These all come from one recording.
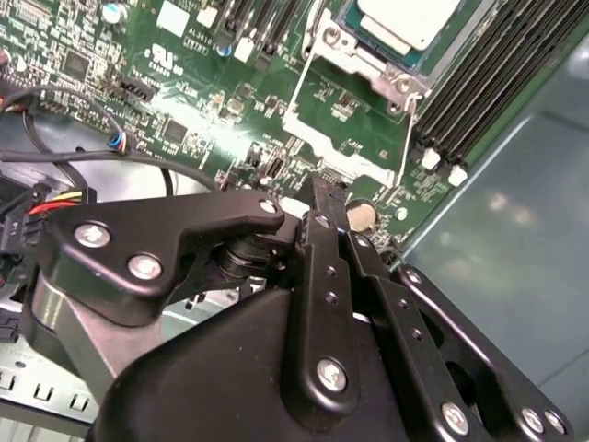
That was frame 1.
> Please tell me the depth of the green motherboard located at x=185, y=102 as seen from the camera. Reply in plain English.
The estimated depth of the green motherboard located at x=185, y=102 from the camera is 7.9 inches.
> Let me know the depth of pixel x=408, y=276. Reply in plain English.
The distance from the camera to pixel x=408, y=276 is 4.8 inches.
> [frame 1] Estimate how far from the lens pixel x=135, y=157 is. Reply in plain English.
The distance between the lens and pixel x=135, y=157 is 8.1 inches.
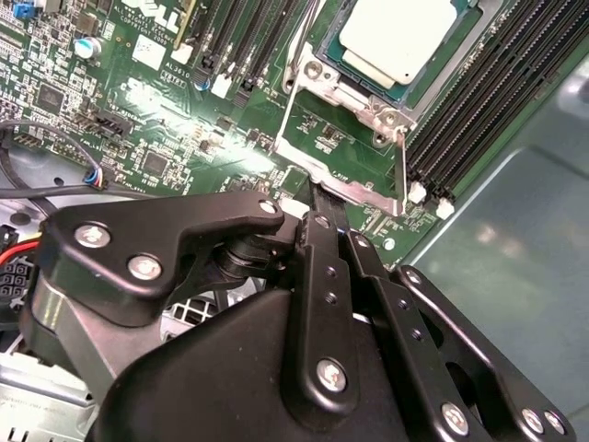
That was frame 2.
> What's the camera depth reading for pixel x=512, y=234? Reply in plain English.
The camera sees pixel x=512, y=234 at a depth of 6.9 inches.
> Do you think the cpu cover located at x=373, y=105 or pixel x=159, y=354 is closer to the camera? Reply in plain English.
Of the two, the cpu cover located at x=373, y=105 and pixel x=159, y=354, the one nearest the camera is pixel x=159, y=354.
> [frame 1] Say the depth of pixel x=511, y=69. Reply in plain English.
Pixel x=511, y=69 has a depth from the camera of 7.6 inches.
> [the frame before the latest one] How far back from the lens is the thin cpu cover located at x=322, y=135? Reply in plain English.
Along the camera's viewing axis, the thin cpu cover located at x=322, y=135 is 8.3 inches out.
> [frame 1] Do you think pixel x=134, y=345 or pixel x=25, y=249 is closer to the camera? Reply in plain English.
Between pixel x=134, y=345 and pixel x=25, y=249, the one that comes first in depth is pixel x=134, y=345.
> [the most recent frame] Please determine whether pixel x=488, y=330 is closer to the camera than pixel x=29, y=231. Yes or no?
Yes
